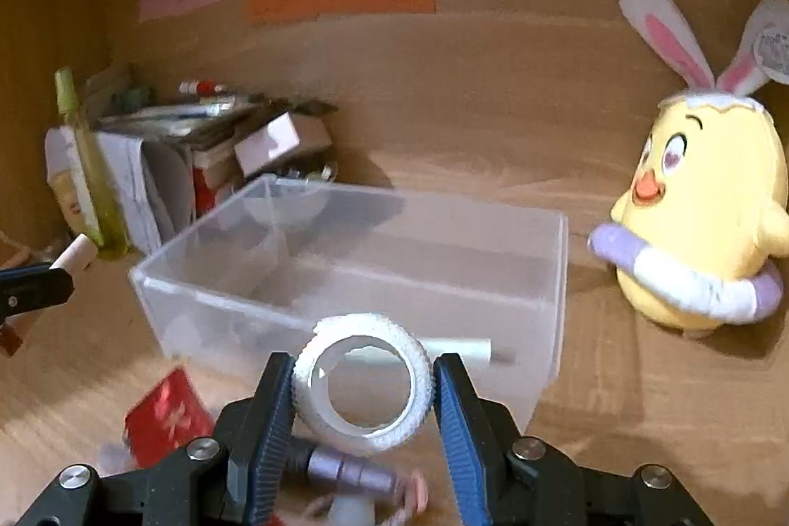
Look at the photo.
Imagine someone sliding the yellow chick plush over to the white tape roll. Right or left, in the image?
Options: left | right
left
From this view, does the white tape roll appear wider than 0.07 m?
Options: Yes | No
No
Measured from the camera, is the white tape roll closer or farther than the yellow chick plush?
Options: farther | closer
closer
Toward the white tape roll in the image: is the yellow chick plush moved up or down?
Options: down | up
down
